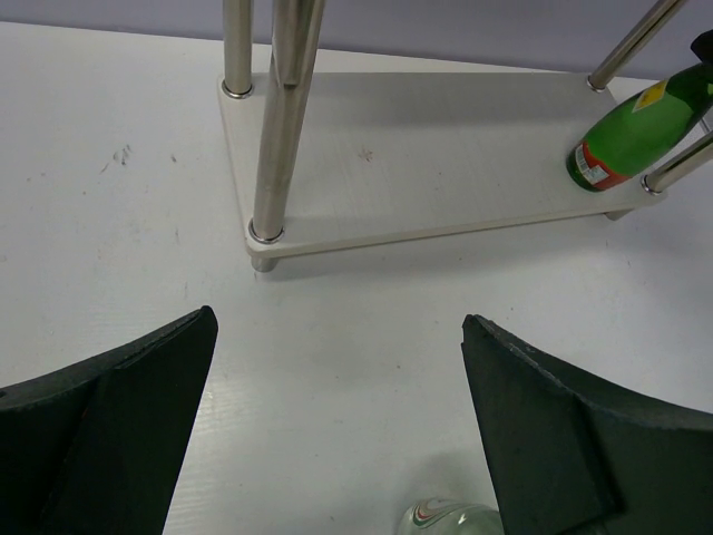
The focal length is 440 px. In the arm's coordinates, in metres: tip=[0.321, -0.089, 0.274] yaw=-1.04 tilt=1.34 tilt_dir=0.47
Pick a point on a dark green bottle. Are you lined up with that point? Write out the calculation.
Dark green bottle: at (647, 125)
Going straight down, the gripper lands at: (274, 418)
Error right in the image ≈ 0.308 m
Error up in the image ≈ 0.254 m
Image right, in the arm's axes = (cos(yaw), sin(yaw)) = (cos(-1.04), sin(-1.04)) = (0.506, -0.862)
Image up, in the arm's axes = (-sin(yaw), cos(yaw)) = (0.862, 0.506)
Move = error right · image right + error up · image up = 0.308 · (0.506, -0.862) + 0.254 · (0.862, 0.506) = (0.375, -0.137) m
Target = tip + move = (0.321, -0.089) + (0.375, -0.137) = (0.696, -0.226) m
Length of the move = √(0.375² + (-0.137)²) = 0.399 m
Lined up (within 0.02 m)? 0.399 ≥ 0.02, so no
